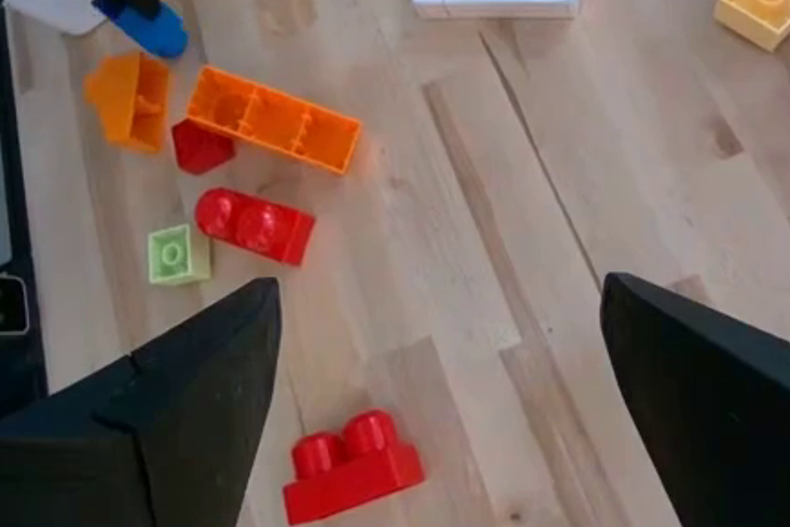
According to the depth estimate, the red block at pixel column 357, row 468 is 27.8cm from the camera.
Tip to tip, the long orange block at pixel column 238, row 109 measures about 9.4cm.
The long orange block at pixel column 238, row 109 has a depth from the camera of 34.5cm.
